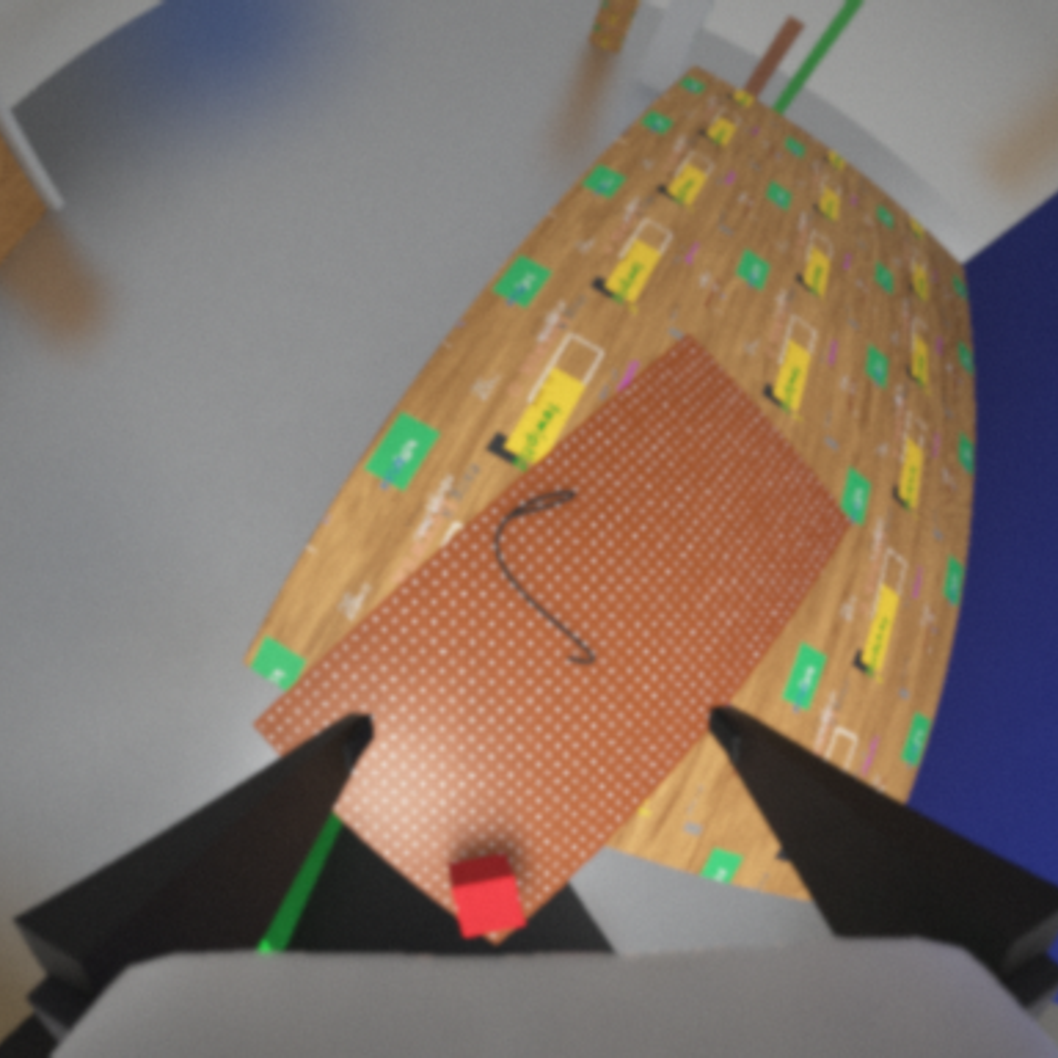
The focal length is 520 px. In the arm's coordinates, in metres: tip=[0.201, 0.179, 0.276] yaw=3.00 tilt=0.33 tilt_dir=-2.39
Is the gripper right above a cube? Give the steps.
Cube: at (486, 894)
Where the gripper would land: (468, 670)
Offset right in the picture ≈ 0.003 m
Offset up in the picture ≈ -0.170 m
Picture right, in the arm's axes = (cos(yaw), sin(yaw)) = (cos(3.00), sin(3.00)) = (-0.990, 0.141)
Picture up, in the arm's axes = (-sin(yaw), cos(yaw)) = (-0.141, -0.990)
Move = offset right · picture right + offset up · picture up = 0.003 · (-0.990, 0.141) + (-0.170) · (-0.141, -0.990) = (0.021, 0.169) m
New position = tip + move = (0.201, 0.179) + (0.021, 0.169) = (0.222, 0.348) m
Length of the move = √(0.021² + 0.169²) = 0.170 m
Lined up (within 0.02 m)? 0.170 ≥ 0.02, so no
